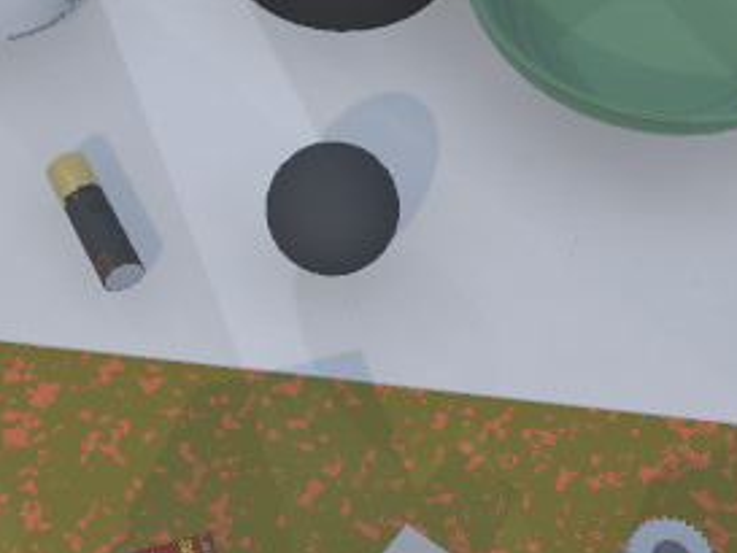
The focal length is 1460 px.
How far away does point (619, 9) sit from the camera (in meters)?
0.55

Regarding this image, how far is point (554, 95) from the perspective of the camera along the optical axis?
48.7 cm

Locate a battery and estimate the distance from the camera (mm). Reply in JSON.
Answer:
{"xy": [95, 222], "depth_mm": 468}

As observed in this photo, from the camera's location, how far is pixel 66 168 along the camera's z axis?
0.48 metres

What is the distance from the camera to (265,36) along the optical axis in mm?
535
